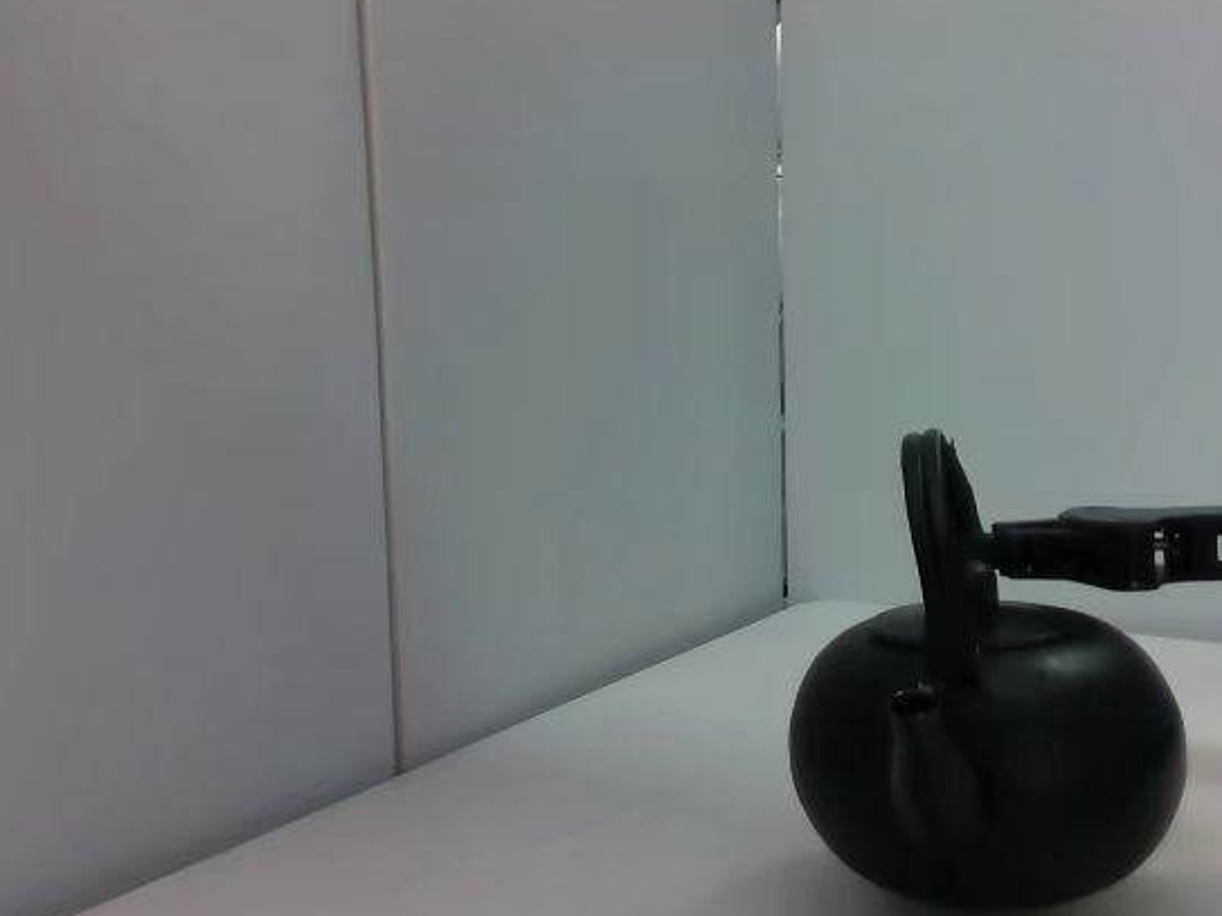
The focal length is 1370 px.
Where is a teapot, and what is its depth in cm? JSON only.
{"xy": [1013, 779], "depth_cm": 41.3}
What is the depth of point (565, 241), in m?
0.747
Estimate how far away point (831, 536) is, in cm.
98.1
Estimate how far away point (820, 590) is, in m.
0.994
